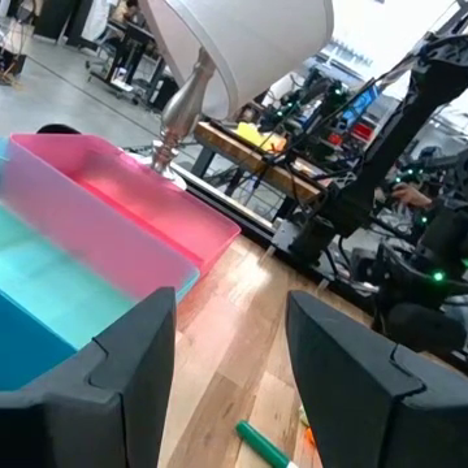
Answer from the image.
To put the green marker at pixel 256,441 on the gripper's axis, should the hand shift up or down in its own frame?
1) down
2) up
1
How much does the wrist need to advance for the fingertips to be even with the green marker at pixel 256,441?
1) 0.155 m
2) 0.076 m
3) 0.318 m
1
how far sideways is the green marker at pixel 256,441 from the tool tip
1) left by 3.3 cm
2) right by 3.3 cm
2
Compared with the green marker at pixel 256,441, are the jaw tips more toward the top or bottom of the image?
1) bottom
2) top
2
